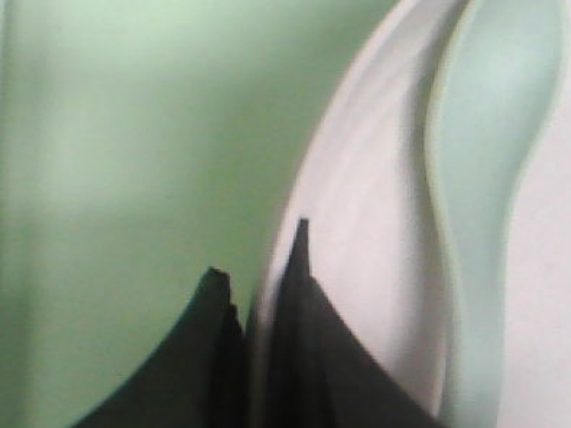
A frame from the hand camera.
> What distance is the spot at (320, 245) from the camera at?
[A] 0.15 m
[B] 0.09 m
[A]
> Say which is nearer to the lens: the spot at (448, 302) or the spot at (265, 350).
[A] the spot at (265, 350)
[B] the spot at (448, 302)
[A]
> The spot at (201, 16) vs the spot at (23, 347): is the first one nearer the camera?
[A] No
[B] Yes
[A]
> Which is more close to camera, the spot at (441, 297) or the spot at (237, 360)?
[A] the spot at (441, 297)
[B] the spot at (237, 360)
[B]
